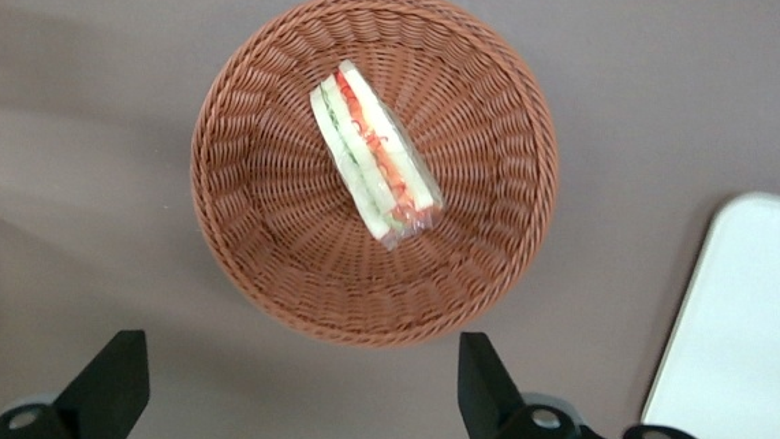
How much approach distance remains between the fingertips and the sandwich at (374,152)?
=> 8.5 in or so.
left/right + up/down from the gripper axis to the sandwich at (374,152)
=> The gripper should go 1.3 in to the right and 1.1 in up.
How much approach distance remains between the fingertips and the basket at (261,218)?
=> 12.3 in or so.
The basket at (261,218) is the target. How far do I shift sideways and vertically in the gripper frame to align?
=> In the gripper's frame, pointing the fingers straight at the basket at (261,218) calls for a shift of 2.5 in to the left and 1.7 in down.
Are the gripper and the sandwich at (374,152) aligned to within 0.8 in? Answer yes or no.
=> no
